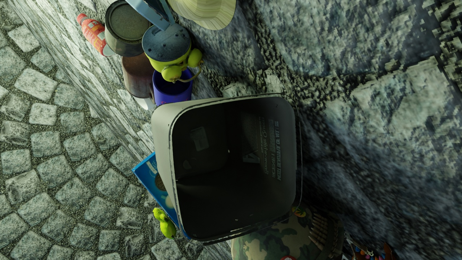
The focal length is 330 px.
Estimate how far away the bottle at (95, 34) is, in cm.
91.5
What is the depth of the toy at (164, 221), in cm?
87.4
